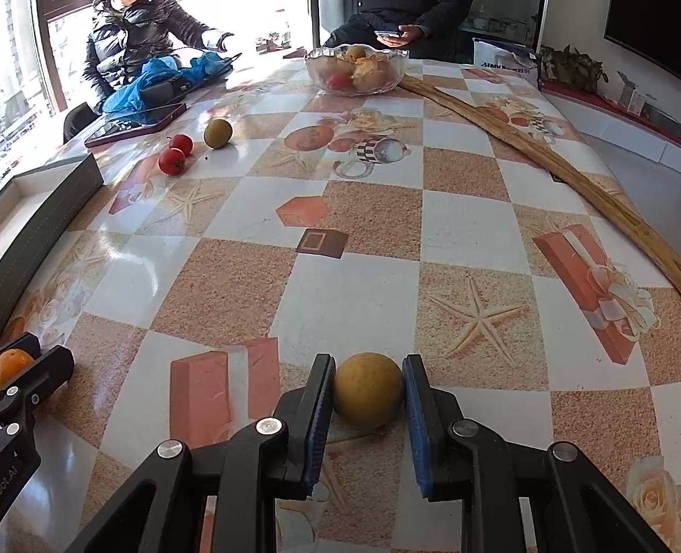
(1) how much further is pixel [513, 263] than pixel [337, 399] from the cam
Roughly is fine. Say it as you would aloud.
Solution: Five centimetres
(2) how far away is pixel [247, 280] from the camera in this shot
Roughly is fine. Say it as you would aloud.
Solution: Sixteen centimetres
(3) How much distance separates the camera from pixel [316, 456]? Roughly is fine. Say it as you would aloud.
Solution: Eight centimetres
